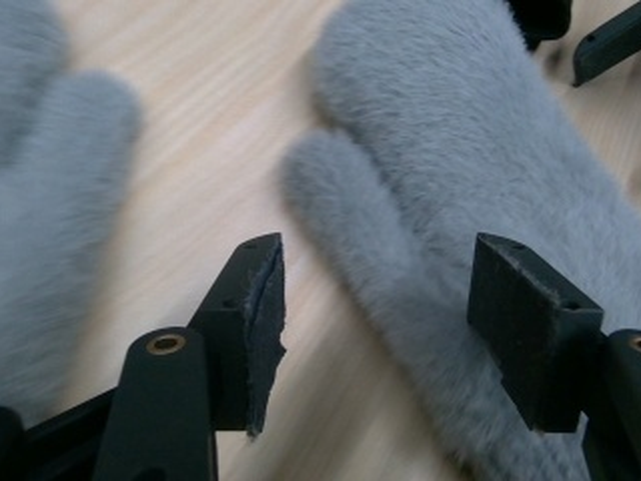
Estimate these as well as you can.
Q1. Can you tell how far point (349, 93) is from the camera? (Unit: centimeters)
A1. Around 16.4 centimeters

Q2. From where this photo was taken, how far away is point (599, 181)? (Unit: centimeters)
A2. Around 15.6 centimeters

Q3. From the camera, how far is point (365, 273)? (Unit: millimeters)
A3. Around 128 millimeters

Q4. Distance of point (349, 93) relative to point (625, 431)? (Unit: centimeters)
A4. Around 13.8 centimeters

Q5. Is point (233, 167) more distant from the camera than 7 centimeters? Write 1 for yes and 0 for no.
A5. 1

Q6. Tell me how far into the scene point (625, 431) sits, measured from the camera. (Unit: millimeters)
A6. Around 60 millimeters

